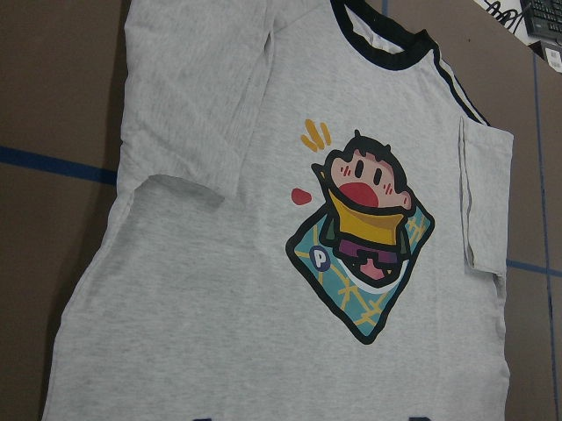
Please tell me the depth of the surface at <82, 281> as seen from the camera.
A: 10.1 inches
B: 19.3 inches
A
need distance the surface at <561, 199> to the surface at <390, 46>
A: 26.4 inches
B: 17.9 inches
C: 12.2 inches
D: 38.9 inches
B
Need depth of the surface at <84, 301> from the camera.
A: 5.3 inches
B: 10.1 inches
B
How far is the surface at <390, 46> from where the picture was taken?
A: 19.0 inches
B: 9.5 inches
A
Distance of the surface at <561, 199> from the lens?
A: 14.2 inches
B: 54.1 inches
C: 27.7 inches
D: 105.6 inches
C
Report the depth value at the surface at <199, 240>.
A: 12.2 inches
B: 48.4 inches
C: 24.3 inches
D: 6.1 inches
A
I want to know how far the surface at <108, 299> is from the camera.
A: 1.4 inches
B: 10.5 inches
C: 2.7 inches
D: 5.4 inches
B
